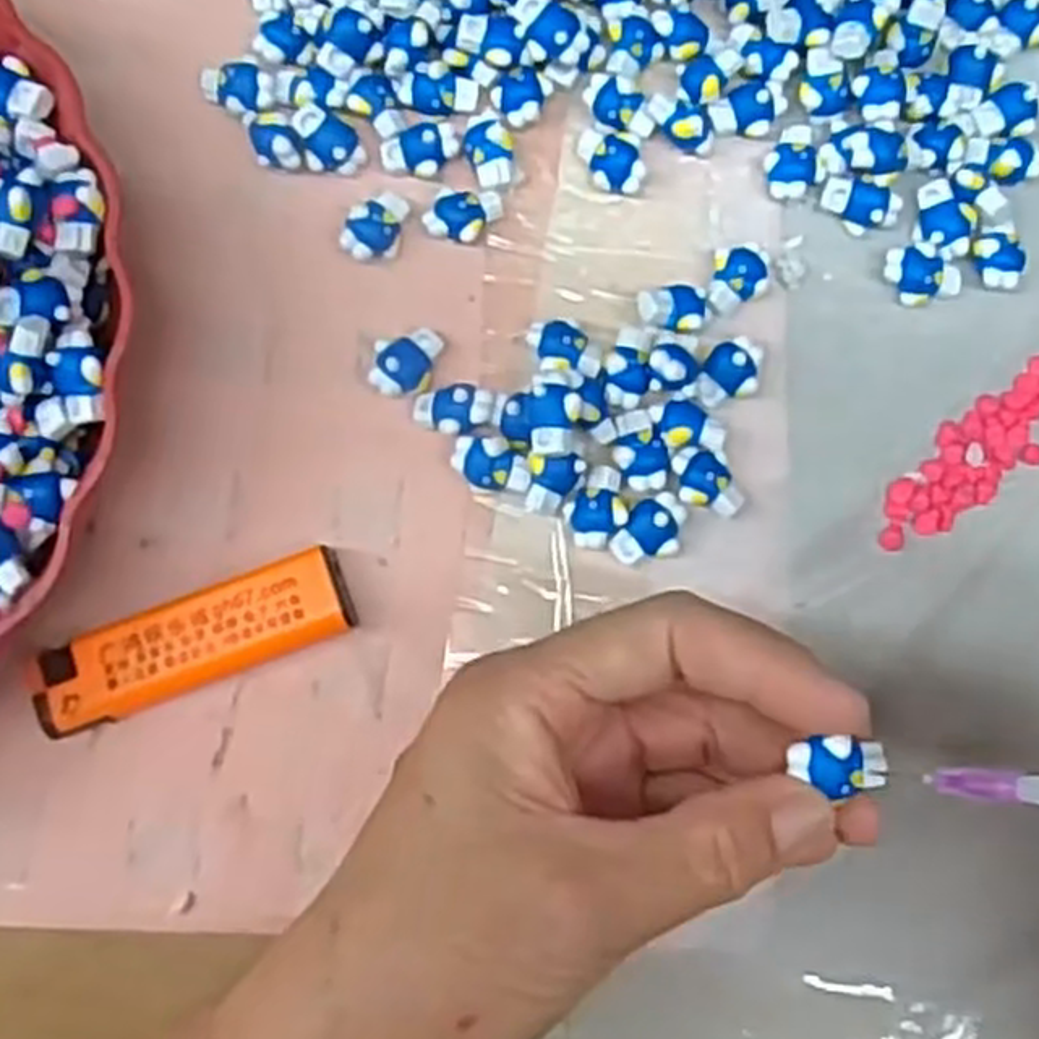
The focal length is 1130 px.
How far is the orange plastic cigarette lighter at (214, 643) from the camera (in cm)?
29.4
